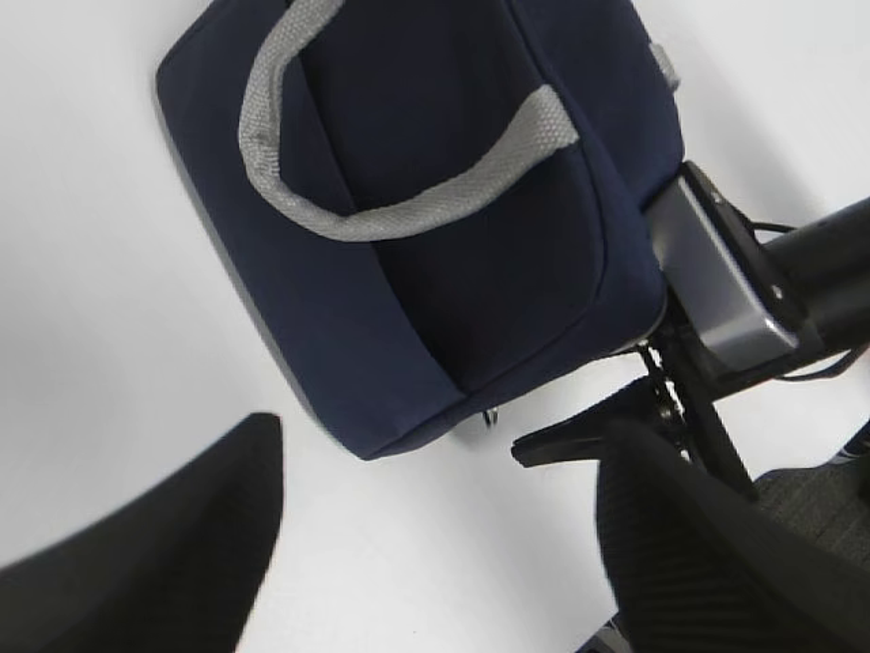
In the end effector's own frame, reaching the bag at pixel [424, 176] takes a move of 0.7 cm left, 2.9 cm up and 14.3 cm forward.
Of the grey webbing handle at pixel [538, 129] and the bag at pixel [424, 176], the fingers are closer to the grey webbing handle.
